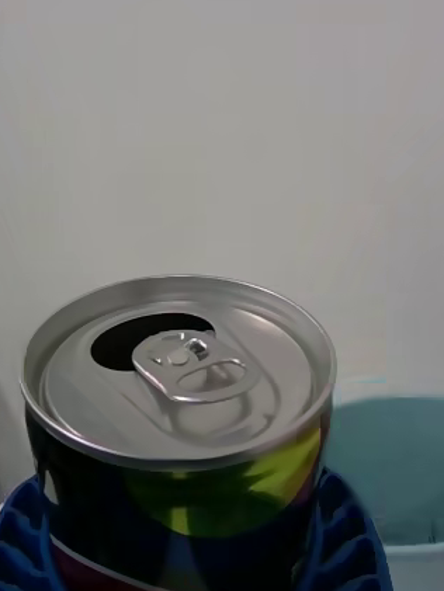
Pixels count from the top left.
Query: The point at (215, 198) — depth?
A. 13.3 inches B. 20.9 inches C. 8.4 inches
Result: B. 20.9 inches
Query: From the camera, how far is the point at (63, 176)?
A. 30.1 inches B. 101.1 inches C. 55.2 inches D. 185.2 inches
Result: A. 30.1 inches
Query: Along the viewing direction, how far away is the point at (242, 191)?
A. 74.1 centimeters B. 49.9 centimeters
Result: B. 49.9 centimeters
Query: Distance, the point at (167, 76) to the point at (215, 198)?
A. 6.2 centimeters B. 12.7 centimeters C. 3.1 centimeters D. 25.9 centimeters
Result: B. 12.7 centimeters
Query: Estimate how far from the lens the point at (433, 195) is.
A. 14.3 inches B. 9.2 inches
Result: A. 14.3 inches
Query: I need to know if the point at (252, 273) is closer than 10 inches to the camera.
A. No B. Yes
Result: A. No
